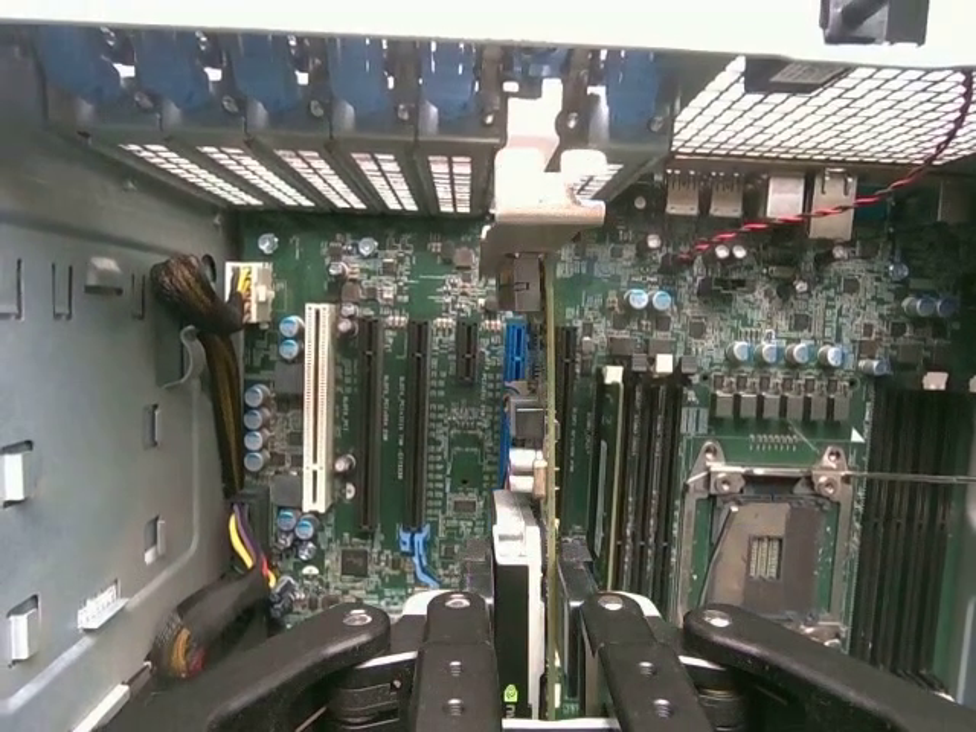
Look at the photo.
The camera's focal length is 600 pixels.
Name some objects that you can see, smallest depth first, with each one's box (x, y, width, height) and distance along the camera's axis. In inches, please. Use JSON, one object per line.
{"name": "black cable bundle", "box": [149, 255, 95, 242], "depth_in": 7.2}
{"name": "black cable bundle", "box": [149, 567, 119, 112], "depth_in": 7.6}
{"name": "green computer motherboard", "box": [241, 185, 735, 468], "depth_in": 10.3}

